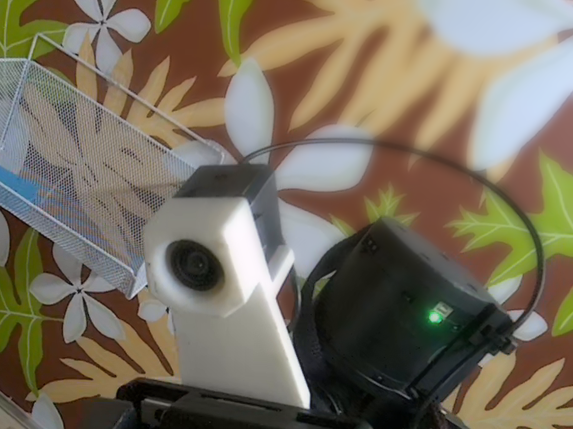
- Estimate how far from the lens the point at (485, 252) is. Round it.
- Depth: 65 cm.
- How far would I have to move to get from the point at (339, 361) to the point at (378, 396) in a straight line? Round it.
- Around 2 cm, point to point.
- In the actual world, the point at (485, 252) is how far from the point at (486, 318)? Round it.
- Looks like 41 cm.
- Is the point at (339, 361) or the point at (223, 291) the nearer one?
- That's the point at (223, 291).
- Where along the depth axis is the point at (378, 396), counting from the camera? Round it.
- The camera is 26 cm from the point at (378, 396).
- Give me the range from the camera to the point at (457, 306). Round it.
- 26 cm from the camera.
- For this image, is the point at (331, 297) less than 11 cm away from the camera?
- no
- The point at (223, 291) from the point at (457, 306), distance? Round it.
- 12 cm or so.
